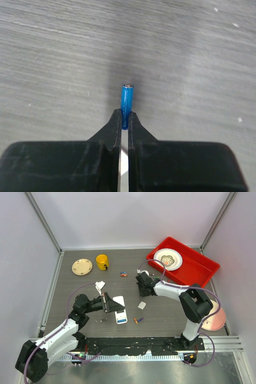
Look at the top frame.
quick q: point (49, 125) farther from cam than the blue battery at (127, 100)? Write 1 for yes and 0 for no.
1

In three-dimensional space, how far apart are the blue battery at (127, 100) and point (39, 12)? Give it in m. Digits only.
0.11

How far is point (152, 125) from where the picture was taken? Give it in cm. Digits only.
17

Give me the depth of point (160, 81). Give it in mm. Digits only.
150

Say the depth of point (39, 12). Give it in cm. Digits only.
14

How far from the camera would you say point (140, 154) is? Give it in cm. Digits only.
4

